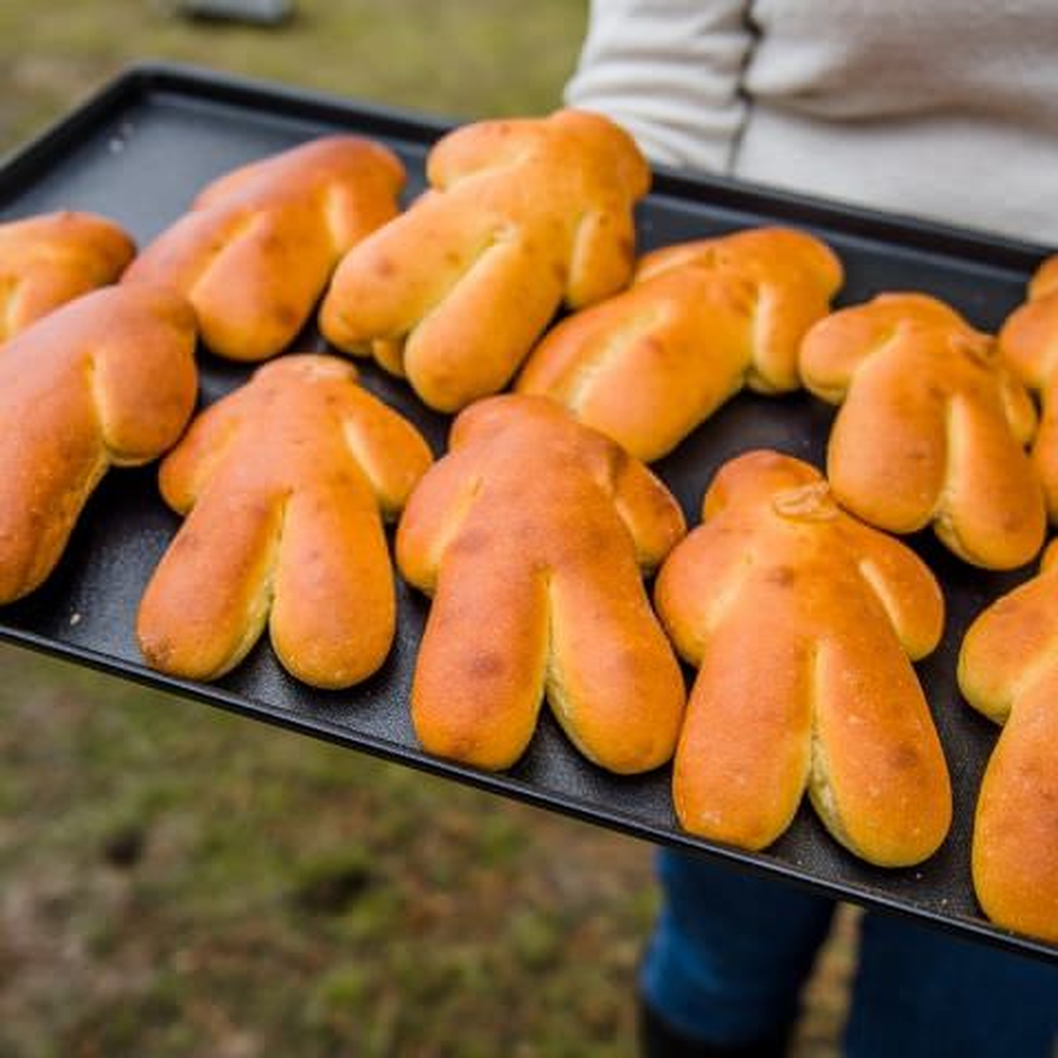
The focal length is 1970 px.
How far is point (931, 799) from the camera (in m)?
0.628
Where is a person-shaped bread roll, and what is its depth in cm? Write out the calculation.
Location: (805, 668)
Edge pixels: (752, 452), (871, 862)
Apparent span = √((871 - 752)² + (862 - 452)²) = 427 px
Actual span ≈ 14.0 cm
Distance from the camera = focal length × actual span / apparent span = 1970 × 14.0 / 427 = 64.6 cm
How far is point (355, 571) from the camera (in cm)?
67.5
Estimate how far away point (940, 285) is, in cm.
86.0
